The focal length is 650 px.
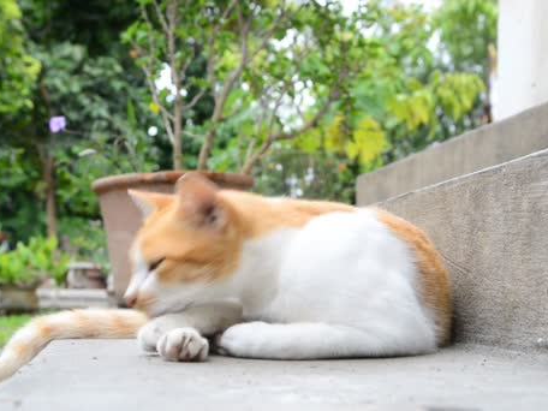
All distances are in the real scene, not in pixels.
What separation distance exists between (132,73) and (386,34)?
6.00 m

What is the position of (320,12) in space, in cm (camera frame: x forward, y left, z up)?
(383, -27, 114)

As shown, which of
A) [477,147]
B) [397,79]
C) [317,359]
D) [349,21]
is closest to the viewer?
[317,359]

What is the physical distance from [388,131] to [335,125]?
569 centimetres

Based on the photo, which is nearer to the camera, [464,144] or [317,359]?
[317,359]

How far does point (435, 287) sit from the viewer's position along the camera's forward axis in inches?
66.2

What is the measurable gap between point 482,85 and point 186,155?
4515mm

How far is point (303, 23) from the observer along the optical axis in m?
3.81

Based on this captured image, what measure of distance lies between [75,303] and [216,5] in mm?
4782

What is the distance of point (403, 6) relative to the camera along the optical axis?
5427mm

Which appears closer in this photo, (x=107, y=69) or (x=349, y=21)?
(x=349, y=21)

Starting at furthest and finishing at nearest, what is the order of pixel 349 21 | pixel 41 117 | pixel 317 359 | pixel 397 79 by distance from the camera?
pixel 41 117
pixel 397 79
pixel 349 21
pixel 317 359

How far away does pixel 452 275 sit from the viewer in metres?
1.92

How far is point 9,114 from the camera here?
7.66 meters

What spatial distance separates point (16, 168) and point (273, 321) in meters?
10.5

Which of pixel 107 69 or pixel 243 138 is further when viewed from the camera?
pixel 107 69

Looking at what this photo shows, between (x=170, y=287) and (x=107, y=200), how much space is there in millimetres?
2215

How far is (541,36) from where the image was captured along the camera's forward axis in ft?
8.26

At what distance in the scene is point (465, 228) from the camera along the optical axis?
1834mm

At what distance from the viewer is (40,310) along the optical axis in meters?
7.20

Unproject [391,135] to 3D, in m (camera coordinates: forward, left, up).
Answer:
(11.64, -2.09, 1.26)

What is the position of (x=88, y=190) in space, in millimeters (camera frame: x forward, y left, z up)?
(11791, 3388, 274)

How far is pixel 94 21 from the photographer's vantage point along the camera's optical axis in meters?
10.7
